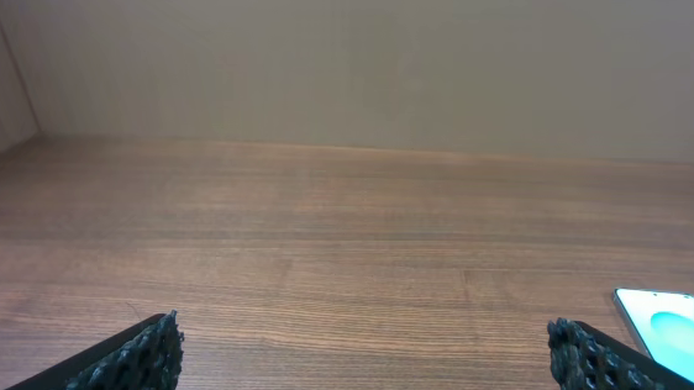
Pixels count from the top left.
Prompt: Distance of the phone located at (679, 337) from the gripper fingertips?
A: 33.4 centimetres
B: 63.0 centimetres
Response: A

